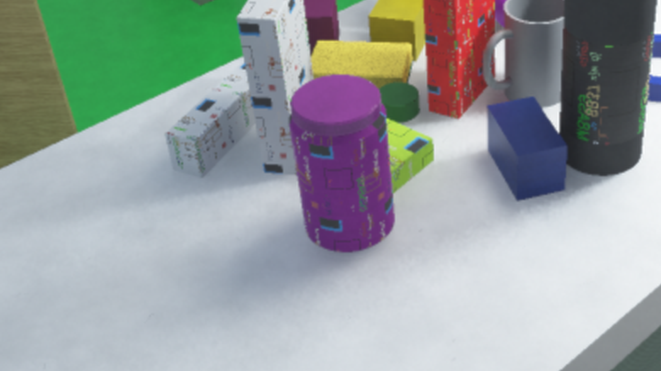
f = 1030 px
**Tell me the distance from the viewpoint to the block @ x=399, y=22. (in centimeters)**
about 119.3 cm

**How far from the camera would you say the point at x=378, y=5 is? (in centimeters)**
about 122.0 cm

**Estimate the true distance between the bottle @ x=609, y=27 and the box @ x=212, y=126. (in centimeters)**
about 41.4 cm

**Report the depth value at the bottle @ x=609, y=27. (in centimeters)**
about 91.1 cm

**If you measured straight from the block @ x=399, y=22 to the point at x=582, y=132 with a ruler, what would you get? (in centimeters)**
about 29.4 cm

